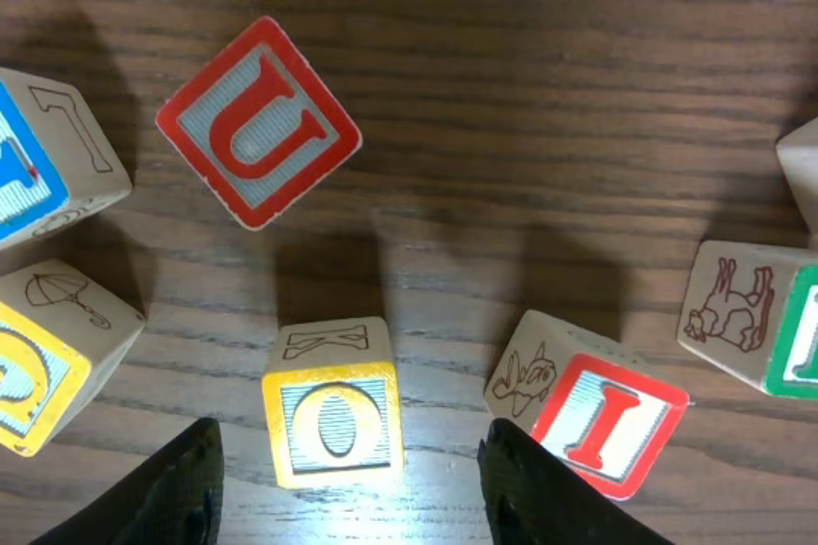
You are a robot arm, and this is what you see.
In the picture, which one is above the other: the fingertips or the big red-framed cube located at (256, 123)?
the big red-framed cube located at (256, 123)
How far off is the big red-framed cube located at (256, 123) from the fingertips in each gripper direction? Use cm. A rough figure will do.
2 centimetres left, 6 centimetres up, 3 centimetres forward
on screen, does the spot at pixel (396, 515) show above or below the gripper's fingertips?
below
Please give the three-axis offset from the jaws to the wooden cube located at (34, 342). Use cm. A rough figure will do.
7 centimetres left, 1 centimetre up, 2 centimetres forward
